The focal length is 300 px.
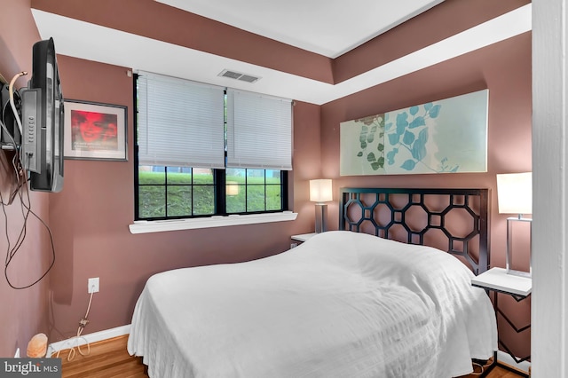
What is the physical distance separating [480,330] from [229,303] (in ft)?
5.57

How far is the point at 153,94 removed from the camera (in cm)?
275

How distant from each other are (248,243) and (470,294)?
2.09m

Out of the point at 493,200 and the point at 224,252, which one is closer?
the point at 493,200

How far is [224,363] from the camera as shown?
4.07ft

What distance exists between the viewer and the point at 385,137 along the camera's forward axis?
296 cm

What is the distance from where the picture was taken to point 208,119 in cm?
305

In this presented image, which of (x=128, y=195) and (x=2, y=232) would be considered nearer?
(x=2, y=232)

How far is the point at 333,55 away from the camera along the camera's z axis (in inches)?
121

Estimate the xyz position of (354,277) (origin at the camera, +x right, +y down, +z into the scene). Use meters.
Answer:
(0.54, 0.68, 2.29)

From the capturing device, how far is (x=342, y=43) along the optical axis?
9.26 feet

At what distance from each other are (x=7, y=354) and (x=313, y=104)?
3455mm

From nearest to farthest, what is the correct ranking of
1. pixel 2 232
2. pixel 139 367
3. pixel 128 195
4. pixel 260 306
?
1. pixel 2 232
2. pixel 260 306
3. pixel 139 367
4. pixel 128 195

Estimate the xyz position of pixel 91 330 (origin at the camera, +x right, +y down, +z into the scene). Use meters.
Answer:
(-1.61, 1.19, 2.51)

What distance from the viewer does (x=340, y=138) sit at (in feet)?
11.6

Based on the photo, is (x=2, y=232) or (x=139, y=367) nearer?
(x=2, y=232)

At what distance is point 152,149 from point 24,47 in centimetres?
117

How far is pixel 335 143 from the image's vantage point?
3641mm

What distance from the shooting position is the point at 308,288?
2.04m

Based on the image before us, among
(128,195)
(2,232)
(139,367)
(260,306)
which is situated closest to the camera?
(2,232)

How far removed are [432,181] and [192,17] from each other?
2400mm

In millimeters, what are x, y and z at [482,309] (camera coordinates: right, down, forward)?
(1369, 830, 2068)

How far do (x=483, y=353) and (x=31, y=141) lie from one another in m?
2.81
